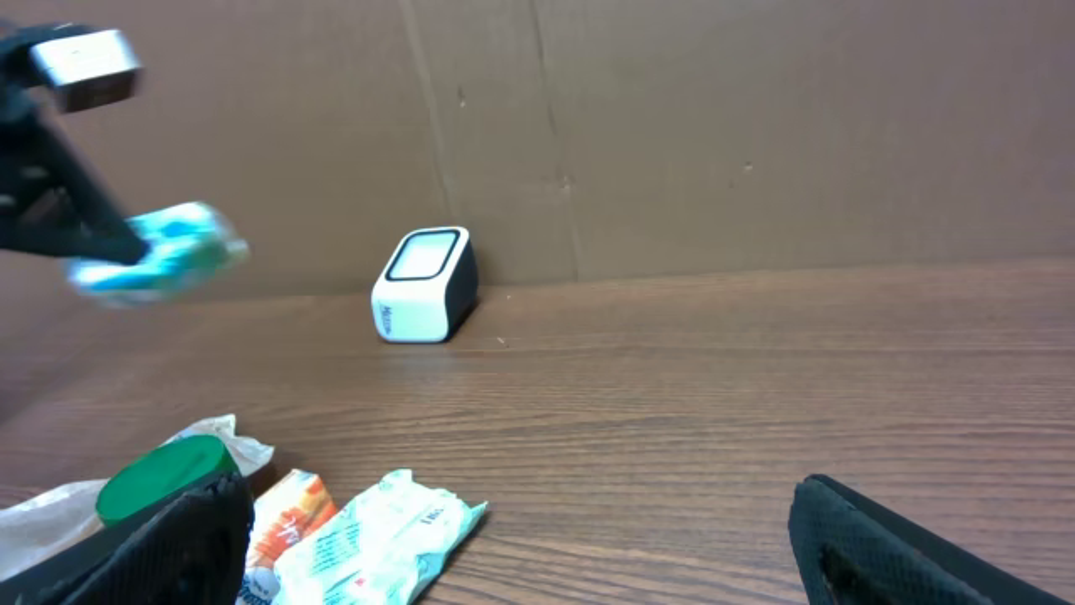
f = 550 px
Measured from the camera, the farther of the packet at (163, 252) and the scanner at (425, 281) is the scanner.
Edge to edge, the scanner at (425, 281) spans 11 cm.
